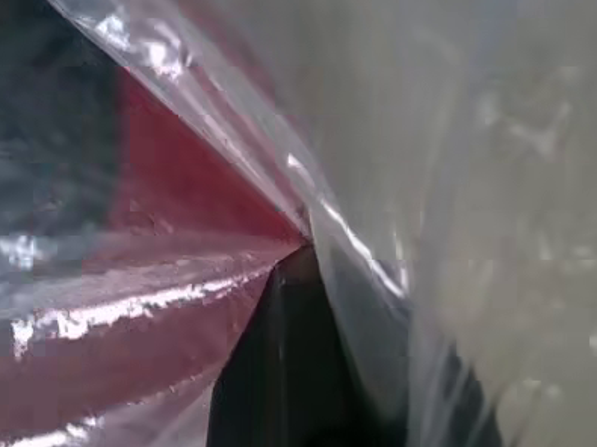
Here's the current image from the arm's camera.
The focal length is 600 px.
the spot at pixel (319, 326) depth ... 0.073 meters
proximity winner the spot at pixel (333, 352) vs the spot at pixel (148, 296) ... the spot at pixel (333, 352)
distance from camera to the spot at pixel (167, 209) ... 0.129 meters
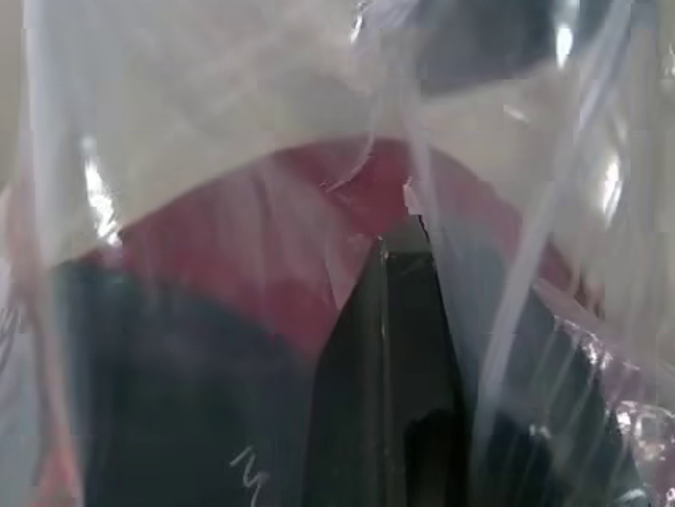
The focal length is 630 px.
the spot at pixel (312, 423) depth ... 0.065 meters
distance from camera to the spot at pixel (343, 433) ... 0.061 meters
